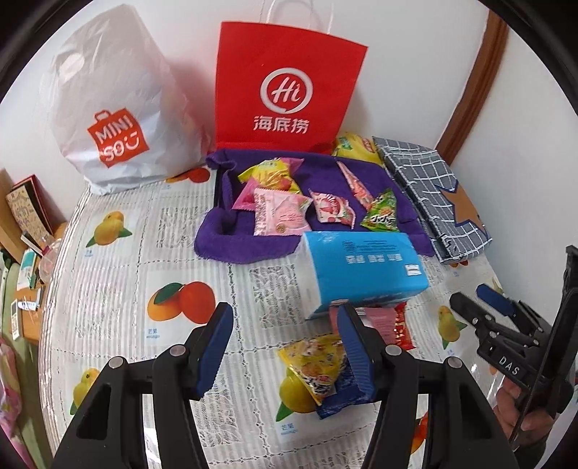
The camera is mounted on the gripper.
Tell me the distance from the viewpoint to the folded plaid fabric box located at [426, 188]. Use cm.
=> Looking through the camera, the folded plaid fabric box located at [426, 188] is about 43.5 cm away.
Depth estimate for the yellow bag located at [354, 144], please. Use cm.
=> From the lens, the yellow bag located at [354, 144] is about 43.6 cm away.
The spot at pixel [138, 311] is it farther from camera than the blue packet located at [343, 393]? Reply YES or NO.
=> YES.
Camera distance of the spot at pixel [370, 237] (cm)?
=> The distance between the lens and the spot at pixel [370, 237] is 25.3 cm.
I'd like the distance from the camera to the yellow packet located at [314, 364]. Use cm.
=> From where the picture was taken, the yellow packet located at [314, 364] is about 16.6 cm away.
Guess how far the red paper bag located at [289, 87] is from the lens. Use cm.
=> The distance between the camera and the red paper bag located at [289, 87] comes out to 28.3 cm.
